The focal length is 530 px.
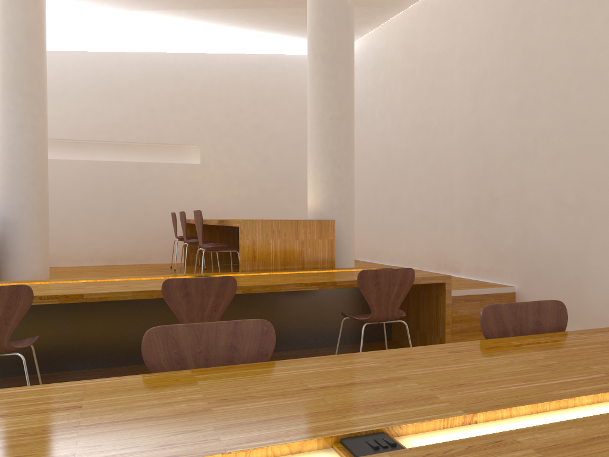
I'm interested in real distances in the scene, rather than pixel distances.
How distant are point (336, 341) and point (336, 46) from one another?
251 centimetres

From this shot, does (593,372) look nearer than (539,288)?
Yes

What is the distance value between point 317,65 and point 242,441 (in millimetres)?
4108

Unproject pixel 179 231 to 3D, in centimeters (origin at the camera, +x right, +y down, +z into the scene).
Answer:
(-174, 5, 731)

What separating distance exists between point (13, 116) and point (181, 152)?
9.10 feet

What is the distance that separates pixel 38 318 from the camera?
133 inches

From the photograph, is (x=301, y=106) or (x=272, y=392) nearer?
(x=272, y=392)

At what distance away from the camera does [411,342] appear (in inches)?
157

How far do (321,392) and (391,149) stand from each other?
233 inches

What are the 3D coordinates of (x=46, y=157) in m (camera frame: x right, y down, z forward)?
(-2.52, -0.69, 5.15)

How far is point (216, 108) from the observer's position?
7.46 metres

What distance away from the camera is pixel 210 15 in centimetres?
673

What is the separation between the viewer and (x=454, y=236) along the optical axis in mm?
5601

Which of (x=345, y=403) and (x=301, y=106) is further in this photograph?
(x=301, y=106)

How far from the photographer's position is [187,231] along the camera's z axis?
6842 mm

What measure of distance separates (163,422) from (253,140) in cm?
685

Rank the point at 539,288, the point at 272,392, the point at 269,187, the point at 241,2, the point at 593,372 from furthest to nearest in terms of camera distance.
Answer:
the point at 269,187 → the point at 241,2 → the point at 539,288 → the point at 593,372 → the point at 272,392

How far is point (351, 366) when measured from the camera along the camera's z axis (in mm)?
1406

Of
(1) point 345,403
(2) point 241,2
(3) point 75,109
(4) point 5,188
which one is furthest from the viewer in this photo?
(3) point 75,109

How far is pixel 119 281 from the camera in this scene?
3.29 metres

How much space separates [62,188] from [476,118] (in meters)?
5.10

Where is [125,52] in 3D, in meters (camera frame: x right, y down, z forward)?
(-2.38, -2.35, 7.03)

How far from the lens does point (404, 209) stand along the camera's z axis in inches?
258
